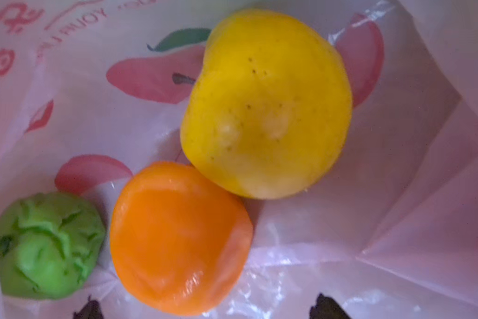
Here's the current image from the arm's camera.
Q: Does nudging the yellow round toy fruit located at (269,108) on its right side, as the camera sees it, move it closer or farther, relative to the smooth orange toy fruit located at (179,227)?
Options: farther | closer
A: closer
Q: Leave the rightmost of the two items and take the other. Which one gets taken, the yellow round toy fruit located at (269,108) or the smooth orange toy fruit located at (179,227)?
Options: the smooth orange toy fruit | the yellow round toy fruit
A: the smooth orange toy fruit
